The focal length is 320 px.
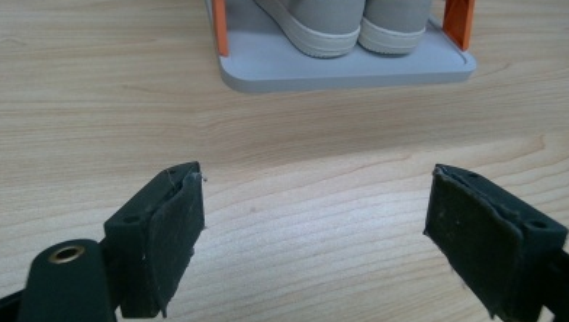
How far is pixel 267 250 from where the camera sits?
0.560 ft

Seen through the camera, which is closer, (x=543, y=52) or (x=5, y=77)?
(x=5, y=77)

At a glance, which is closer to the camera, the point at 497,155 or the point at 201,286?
the point at 201,286

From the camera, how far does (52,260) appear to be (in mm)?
60

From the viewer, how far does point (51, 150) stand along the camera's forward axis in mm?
186

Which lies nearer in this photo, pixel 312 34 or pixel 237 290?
pixel 237 290

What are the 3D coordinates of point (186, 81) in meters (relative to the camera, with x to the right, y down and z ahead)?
(-0.075, -0.060, 0.240)

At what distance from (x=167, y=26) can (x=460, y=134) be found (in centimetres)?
26.6

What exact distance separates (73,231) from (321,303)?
0.433 feet

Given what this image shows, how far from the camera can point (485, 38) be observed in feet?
1.188

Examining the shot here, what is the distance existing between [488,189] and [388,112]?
187mm

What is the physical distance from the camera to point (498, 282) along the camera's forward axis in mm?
68

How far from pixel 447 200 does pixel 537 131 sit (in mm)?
258

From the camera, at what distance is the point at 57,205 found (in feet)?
0.548

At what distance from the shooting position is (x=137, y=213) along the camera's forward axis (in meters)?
0.068

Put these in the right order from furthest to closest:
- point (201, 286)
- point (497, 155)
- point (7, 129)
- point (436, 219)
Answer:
1. point (497, 155)
2. point (7, 129)
3. point (201, 286)
4. point (436, 219)

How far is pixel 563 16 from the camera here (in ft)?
1.433

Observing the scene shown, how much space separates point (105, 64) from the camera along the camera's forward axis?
0.782 feet

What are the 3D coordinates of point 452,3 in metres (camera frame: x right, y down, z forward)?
(0.168, -0.157, 0.314)

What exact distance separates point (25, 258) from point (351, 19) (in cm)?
26.1

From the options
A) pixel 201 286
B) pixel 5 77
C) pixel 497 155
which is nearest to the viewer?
pixel 201 286

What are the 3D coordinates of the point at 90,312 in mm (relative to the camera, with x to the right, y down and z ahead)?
(-30, 24, 48)

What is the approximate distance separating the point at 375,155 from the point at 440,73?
4.85 inches
